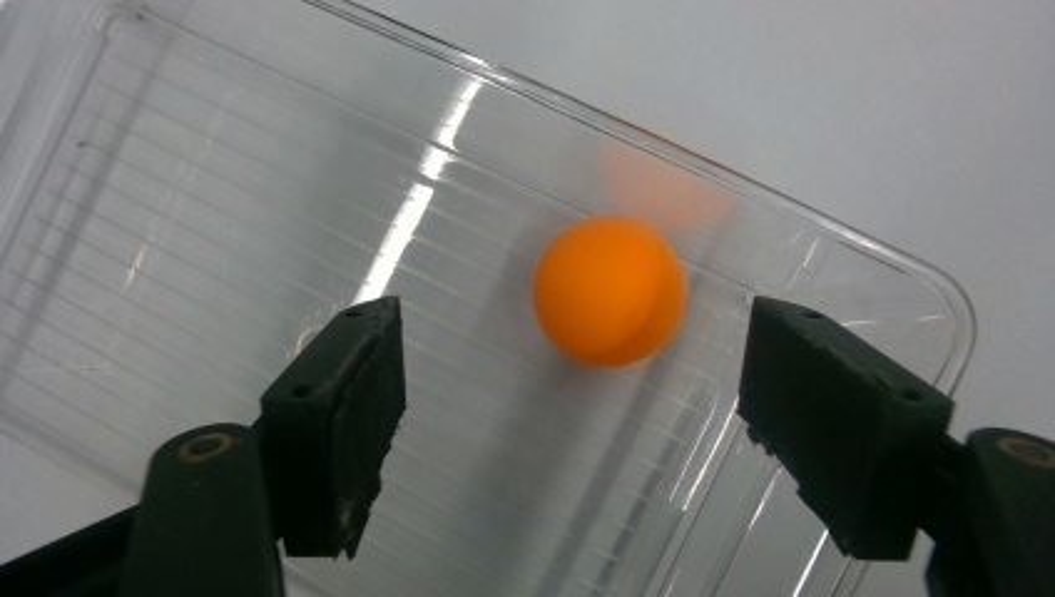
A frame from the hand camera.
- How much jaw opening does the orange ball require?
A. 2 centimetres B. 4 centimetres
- B.
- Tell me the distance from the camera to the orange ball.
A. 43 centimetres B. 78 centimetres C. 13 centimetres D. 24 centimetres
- C.
